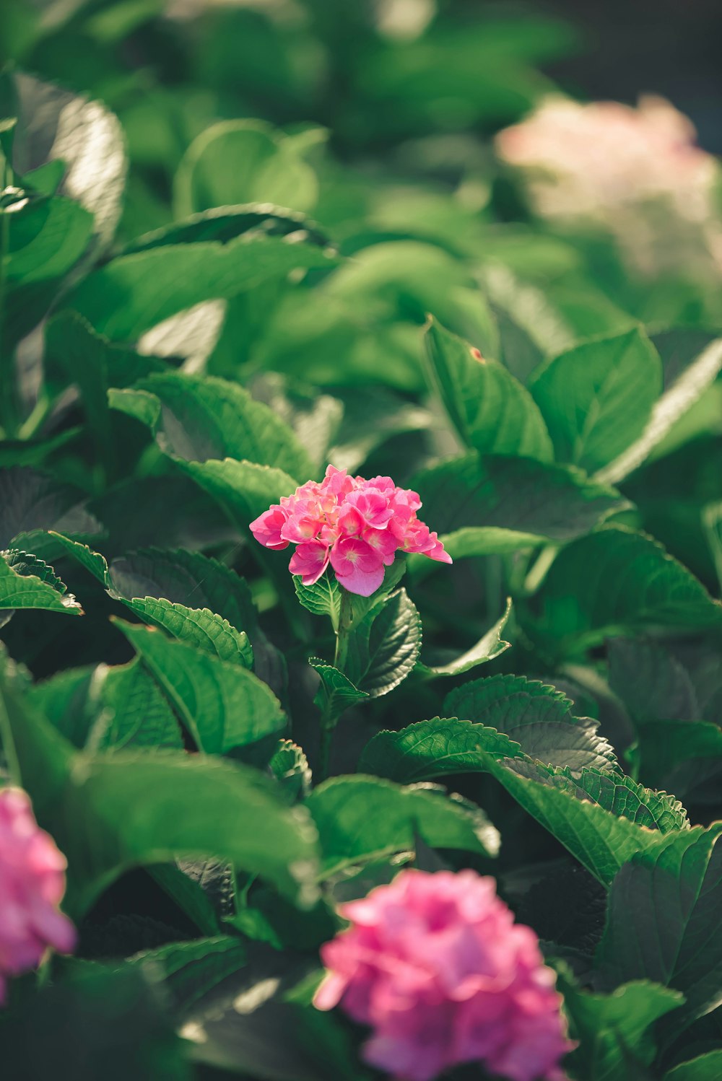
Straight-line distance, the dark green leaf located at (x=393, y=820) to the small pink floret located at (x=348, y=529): 12.6 cm.
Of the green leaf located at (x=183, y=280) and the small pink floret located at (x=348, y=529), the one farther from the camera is the green leaf.
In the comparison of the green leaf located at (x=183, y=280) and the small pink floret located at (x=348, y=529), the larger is the green leaf.
